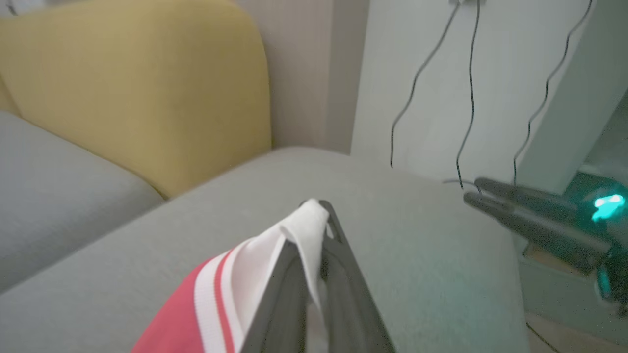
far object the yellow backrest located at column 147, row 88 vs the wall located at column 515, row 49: The wall
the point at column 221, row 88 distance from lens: 49.9 cm
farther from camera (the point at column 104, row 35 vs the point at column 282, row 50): The point at column 282, row 50
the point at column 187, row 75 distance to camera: 43.5 cm
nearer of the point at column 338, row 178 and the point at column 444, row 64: The point at column 338, row 178
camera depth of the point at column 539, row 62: 54.9 cm
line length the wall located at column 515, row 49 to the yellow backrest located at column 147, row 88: 81.8 cm
